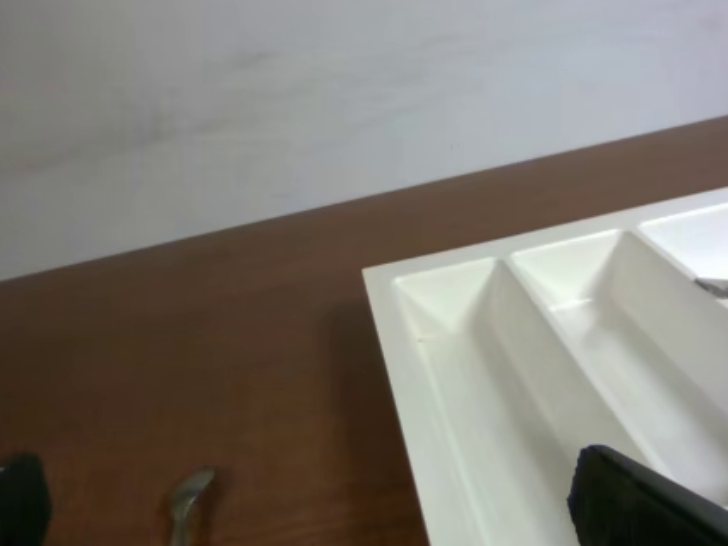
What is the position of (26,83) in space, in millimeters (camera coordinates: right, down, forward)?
(-332, -187, 519)

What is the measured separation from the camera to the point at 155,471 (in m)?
0.326

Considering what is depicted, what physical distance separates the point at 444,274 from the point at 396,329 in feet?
0.209

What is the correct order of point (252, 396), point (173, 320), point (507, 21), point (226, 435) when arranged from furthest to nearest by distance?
point (507, 21) → point (173, 320) → point (252, 396) → point (226, 435)

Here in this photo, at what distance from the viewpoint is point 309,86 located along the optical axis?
1.836 feet

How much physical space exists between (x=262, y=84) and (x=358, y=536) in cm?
43.7

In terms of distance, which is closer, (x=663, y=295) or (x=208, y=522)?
(x=208, y=522)

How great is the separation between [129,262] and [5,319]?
0.135 m

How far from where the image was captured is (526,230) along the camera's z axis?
0.491 m

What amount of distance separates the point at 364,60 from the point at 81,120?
11.47 inches

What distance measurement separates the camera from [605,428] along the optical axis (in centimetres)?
26.2

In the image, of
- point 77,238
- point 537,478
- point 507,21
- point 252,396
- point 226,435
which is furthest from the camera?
point 77,238

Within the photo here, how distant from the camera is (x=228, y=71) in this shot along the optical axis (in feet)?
1.779

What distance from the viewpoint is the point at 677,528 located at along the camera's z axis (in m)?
0.072

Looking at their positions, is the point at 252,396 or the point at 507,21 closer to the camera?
the point at 252,396

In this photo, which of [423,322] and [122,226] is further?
[122,226]

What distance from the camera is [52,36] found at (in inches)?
19.92

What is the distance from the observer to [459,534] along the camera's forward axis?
211 millimetres

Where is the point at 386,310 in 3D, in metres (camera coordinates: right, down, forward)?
(0.013, 0.023, 0.347)

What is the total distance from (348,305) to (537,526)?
22.2 cm

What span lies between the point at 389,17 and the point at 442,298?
1.018ft

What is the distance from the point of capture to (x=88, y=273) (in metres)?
0.590

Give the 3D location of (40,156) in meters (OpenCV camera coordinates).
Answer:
(-0.337, -0.122, 0.550)
